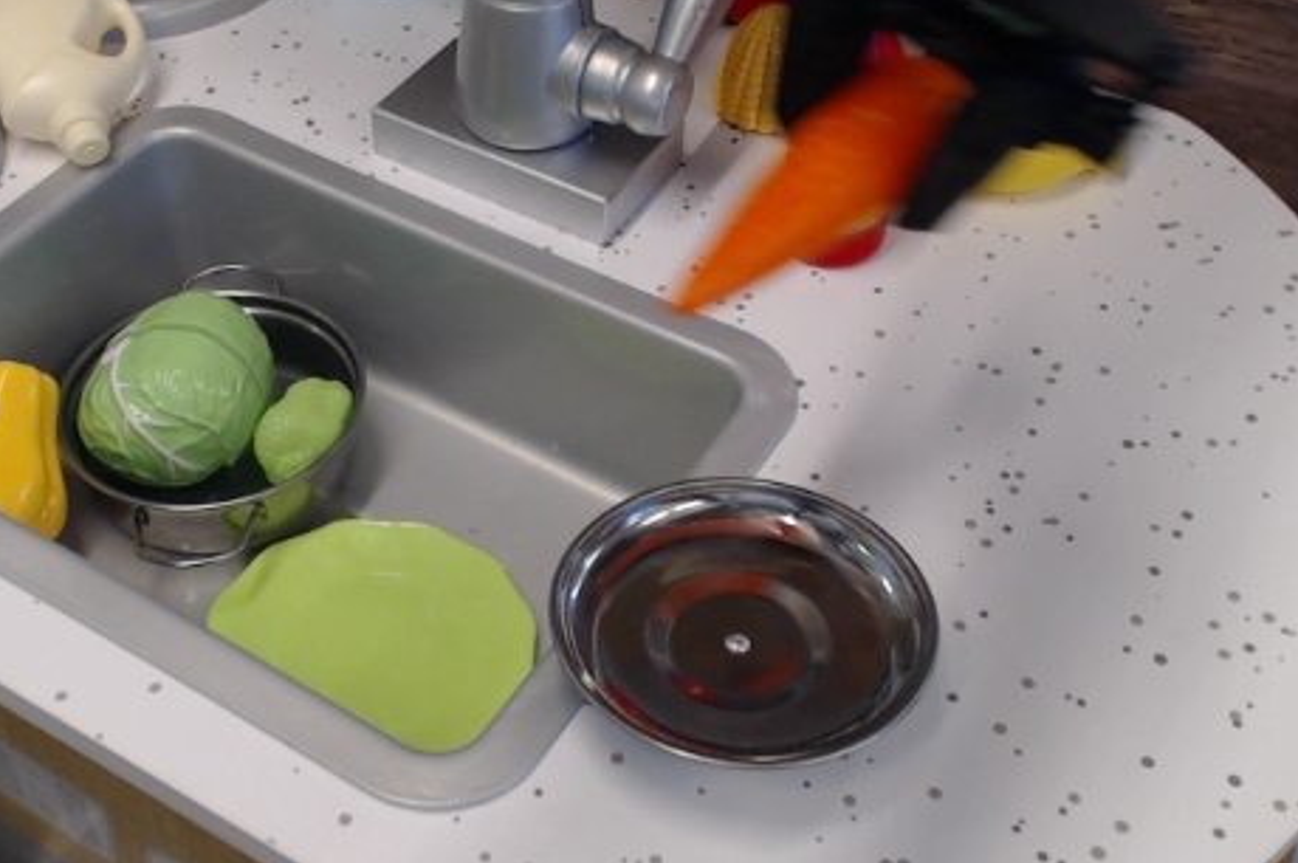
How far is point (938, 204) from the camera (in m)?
0.39
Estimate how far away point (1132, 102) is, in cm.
35.3
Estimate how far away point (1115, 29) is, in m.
0.35
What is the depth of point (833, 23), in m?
0.38
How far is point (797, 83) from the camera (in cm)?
39.7
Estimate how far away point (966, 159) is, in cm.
37.6
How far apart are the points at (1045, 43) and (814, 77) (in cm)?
5.6
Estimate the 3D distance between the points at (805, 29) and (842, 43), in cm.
1.6
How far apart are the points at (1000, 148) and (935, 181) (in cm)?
2.1
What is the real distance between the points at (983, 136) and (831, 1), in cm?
4.5
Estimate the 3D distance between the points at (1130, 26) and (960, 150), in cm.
4.3
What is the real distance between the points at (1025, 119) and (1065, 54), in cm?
1.6
